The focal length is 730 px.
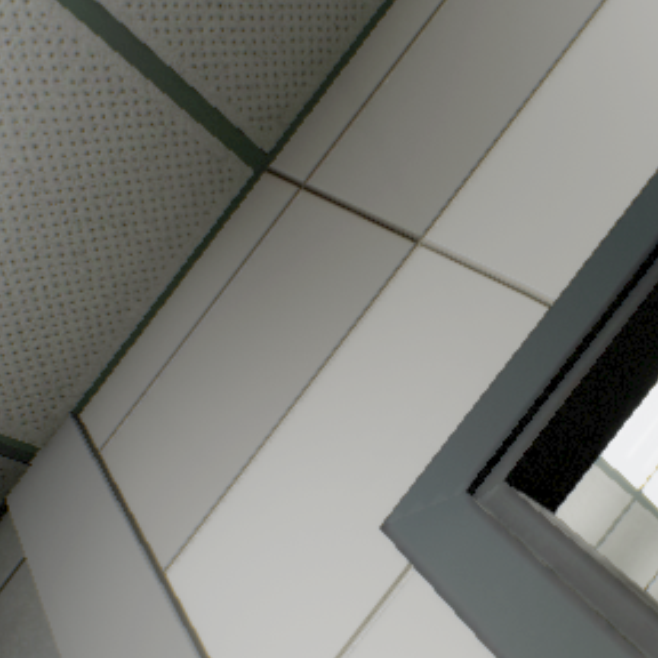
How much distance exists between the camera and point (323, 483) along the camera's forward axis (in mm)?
1422

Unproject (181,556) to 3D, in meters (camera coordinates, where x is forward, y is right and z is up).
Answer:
(1.60, -0.30, -0.49)

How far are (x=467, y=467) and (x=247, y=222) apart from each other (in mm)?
1096

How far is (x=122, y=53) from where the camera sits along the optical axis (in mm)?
1855

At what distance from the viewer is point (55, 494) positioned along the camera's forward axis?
1.98m

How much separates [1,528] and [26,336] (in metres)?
0.57

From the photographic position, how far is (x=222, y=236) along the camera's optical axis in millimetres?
2109

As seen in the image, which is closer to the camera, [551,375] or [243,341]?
[551,375]

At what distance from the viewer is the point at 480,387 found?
4.19 feet

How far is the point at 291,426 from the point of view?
1562 millimetres

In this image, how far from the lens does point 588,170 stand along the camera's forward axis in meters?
1.35

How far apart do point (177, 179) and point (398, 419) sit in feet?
3.20

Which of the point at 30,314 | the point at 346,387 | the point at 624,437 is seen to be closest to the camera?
the point at 346,387

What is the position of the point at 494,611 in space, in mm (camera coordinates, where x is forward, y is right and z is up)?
(1027, 247, -421)

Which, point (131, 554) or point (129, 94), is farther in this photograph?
point (129, 94)

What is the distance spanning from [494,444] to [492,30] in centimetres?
106

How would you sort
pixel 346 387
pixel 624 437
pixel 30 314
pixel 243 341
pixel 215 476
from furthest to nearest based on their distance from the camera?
pixel 624 437 > pixel 30 314 > pixel 243 341 > pixel 215 476 > pixel 346 387

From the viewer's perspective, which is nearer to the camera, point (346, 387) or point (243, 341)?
point (346, 387)

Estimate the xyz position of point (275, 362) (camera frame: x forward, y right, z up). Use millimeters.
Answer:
(1700, -110, -81)

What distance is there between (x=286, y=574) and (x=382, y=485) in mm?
256

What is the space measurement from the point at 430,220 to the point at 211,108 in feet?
2.36

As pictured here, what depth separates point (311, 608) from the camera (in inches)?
50.9

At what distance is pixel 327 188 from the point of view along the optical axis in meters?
1.89
